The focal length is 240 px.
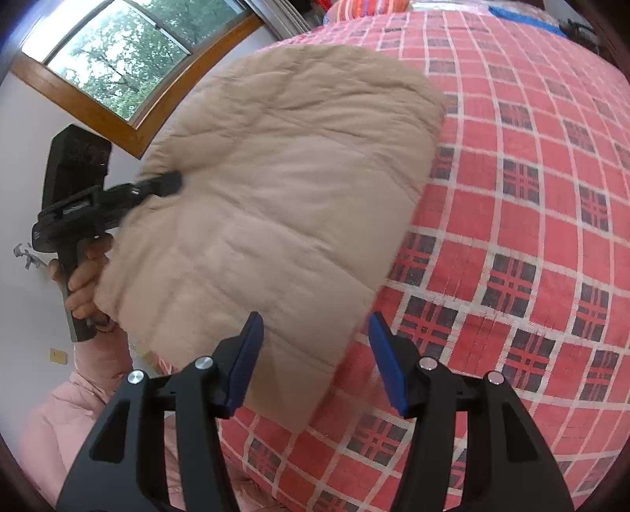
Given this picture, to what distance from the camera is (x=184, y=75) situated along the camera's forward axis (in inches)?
39.20

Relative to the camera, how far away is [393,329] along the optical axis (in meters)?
0.20

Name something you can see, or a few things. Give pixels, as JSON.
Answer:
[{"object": "bed", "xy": [531, 236]}]

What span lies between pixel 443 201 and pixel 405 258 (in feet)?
0.23

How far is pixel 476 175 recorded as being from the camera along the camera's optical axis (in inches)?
7.60

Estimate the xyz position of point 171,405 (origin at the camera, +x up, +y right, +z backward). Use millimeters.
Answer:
(-51, -52, -62)

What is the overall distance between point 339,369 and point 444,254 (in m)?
0.14

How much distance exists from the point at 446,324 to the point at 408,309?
3.7 cm

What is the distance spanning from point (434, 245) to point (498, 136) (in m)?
0.16

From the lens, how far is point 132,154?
0.94 m

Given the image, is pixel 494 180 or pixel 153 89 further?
pixel 153 89

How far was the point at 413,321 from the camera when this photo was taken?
192 millimetres

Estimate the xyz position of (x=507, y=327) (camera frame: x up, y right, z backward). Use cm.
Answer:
(-5.8, 16.0, -15.0)

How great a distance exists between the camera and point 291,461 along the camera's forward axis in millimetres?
195

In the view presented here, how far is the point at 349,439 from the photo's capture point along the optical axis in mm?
181

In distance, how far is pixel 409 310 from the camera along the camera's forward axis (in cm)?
19.6

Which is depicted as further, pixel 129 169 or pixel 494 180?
pixel 129 169

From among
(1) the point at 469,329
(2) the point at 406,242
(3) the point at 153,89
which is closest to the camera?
(1) the point at 469,329
